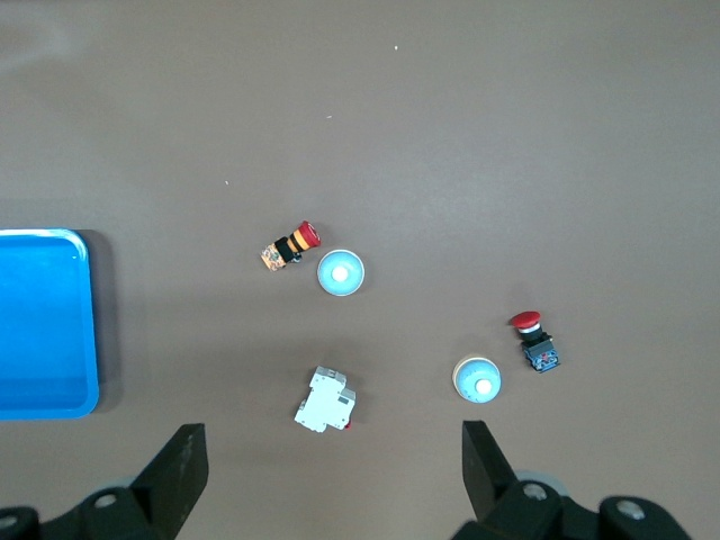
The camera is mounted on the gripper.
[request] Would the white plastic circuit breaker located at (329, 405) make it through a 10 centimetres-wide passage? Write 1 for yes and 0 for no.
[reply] 1
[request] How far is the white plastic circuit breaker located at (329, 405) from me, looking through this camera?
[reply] 58.7 centimetres
